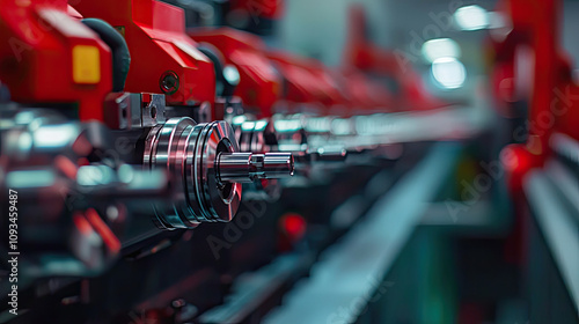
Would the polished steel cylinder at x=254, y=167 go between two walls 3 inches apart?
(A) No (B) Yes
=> (B) Yes
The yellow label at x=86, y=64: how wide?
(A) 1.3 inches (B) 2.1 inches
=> (A) 1.3 inches
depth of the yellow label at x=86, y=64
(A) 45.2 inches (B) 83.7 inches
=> (A) 45.2 inches
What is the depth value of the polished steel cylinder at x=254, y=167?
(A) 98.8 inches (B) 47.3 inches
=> (B) 47.3 inches
